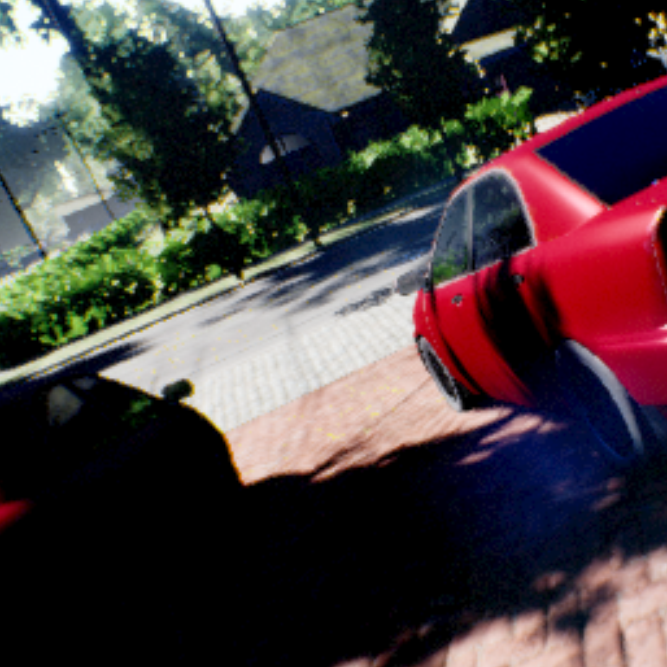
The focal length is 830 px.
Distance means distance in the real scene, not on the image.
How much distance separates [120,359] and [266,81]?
21.3 m

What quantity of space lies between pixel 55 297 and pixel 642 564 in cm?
2546

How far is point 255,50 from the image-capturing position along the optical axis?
77.2 metres

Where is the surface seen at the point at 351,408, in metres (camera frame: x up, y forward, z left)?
(-0.79, 9.09, -0.26)

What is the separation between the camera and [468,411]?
6.34 meters

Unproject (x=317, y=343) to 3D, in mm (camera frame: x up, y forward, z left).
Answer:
(-141, 13842, 143)

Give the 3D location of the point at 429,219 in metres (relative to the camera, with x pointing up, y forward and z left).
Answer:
(3.02, 21.54, -2.63)

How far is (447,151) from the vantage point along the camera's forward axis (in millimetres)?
24362

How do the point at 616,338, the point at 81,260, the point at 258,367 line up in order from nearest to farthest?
the point at 616,338, the point at 258,367, the point at 81,260

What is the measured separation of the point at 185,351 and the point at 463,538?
14.8 m

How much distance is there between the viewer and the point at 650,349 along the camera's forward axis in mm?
2852

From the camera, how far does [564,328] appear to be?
11.3 feet

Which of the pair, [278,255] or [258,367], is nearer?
[258,367]

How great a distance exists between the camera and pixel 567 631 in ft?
9.00

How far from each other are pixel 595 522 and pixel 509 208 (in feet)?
5.15

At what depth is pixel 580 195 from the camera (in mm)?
3277

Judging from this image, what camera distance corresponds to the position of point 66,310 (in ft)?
87.7

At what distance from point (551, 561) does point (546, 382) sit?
1123 mm

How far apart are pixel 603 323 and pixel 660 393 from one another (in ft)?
1.16

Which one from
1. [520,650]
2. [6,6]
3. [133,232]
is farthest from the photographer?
[133,232]

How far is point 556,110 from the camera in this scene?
35359 mm

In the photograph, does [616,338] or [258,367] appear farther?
[258,367]

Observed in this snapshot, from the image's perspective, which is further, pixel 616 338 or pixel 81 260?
pixel 81 260
